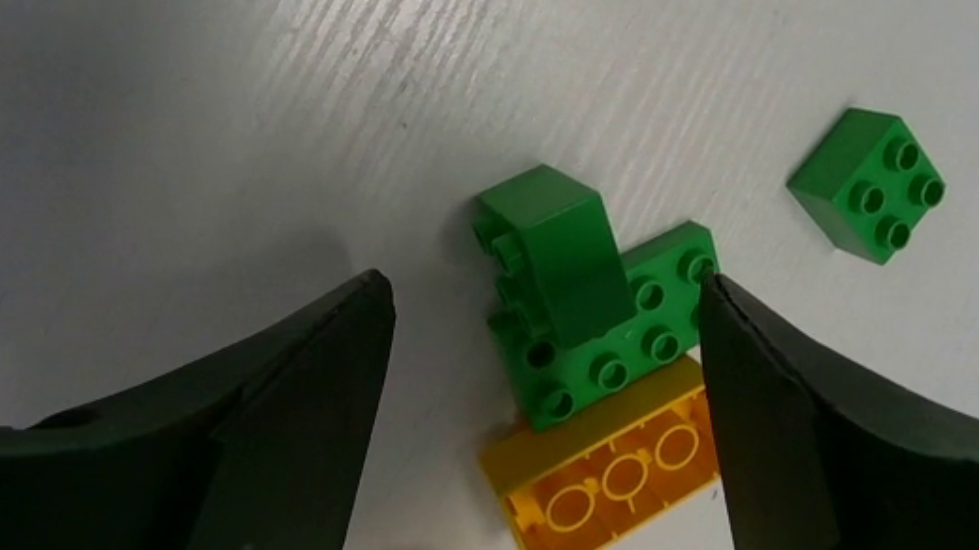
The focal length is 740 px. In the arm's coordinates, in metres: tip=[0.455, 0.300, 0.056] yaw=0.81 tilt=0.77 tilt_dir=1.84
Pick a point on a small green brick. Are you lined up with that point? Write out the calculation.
Small green brick: pixel (543, 225)
Where the gripper would land if it went straight down: (530, 278)
Offset right in the image ≈ 0.003 m
Offset up in the image ≈ 0.011 m
Image right, in the arm's axes = (cos(yaw), sin(yaw)) = (cos(0.81), sin(0.81)) = (0.689, 0.724)
Image up, in the arm's axes = (-sin(yaw), cos(yaw)) = (-0.724, 0.689)
Move = offset right × image right + offset up × image up = 0.003 × (0.689, 0.724) + 0.011 × (-0.724, 0.689) = (-0.006, 0.010) m
Target = tip + move = (0.455, 0.300) + (-0.006, 0.010) = (0.449, 0.310) m
Distance to move = √((-0.006)² + 0.010²) = 0.012 m
Lined up (within 0.02 m)? 0.012 < 0.02, so yes
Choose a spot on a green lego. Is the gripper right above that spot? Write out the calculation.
Green lego: pixel (868, 181)
Where the gripper would land if it went straight down: (530, 278)
Offset right in the image ≈ 0.102 m
Offset up in the image ≈ 0.010 m
Image right, in the arm's axes = (cos(yaw), sin(yaw)) = (cos(0.81), sin(0.81)) = (0.689, 0.724)
Image up, in the arm's axes = (-sin(yaw), cos(yaw)) = (-0.724, 0.689)
Move = offset right × image right + offset up × image up = 0.102 × (0.689, 0.724) + 0.010 × (-0.724, 0.689) = (0.063, 0.081) m
Target = tip + move = (0.455, 0.300) + (0.063, 0.081) = (0.518, 0.381) m
Distance to move = √(0.063² + 0.081²) = 0.103 m
Lined up (within 0.02 m)? 0.103 ≥ 0.02, so no
